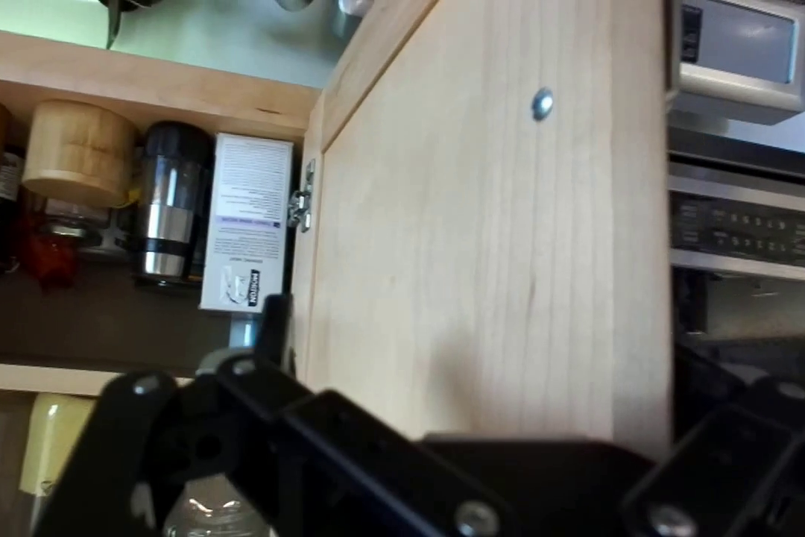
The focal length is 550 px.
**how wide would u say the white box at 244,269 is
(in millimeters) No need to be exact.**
about 69 millimetres

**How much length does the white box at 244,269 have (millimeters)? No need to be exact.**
about 162 millimetres

